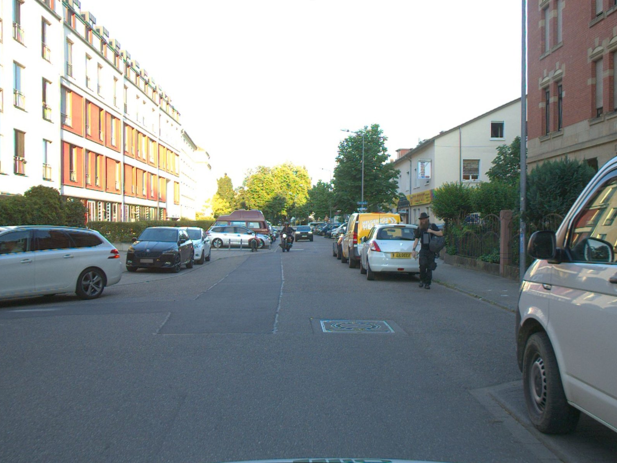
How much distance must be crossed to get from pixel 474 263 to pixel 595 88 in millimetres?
9950

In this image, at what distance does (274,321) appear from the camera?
30.3ft

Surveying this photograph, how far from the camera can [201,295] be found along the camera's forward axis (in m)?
12.7

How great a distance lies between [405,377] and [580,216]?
103 inches

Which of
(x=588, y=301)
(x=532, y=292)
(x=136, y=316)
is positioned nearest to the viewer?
(x=588, y=301)

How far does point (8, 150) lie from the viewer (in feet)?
109

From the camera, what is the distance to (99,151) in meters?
48.9

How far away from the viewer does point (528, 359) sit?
16.7 feet

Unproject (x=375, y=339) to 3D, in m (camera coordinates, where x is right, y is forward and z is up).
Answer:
(0.88, 8.08, -1.34)

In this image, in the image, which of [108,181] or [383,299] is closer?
[383,299]

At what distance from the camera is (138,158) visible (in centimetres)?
6104

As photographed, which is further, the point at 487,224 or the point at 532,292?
the point at 487,224

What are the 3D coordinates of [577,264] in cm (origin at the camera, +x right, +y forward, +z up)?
(182, 421, -21)

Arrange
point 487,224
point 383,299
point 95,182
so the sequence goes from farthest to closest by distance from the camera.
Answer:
1. point 95,182
2. point 487,224
3. point 383,299

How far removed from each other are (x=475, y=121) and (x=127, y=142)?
31.2 meters

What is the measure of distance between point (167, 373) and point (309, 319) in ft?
11.5

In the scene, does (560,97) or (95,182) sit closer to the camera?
(560,97)

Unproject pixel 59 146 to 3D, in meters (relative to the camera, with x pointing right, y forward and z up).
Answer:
(-16.11, 40.21, 5.20)

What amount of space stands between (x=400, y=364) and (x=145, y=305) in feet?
20.0

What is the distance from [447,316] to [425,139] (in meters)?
48.4

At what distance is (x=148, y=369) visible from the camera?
20.8ft

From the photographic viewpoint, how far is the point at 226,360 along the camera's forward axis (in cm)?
673

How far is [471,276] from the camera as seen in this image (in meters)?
17.1
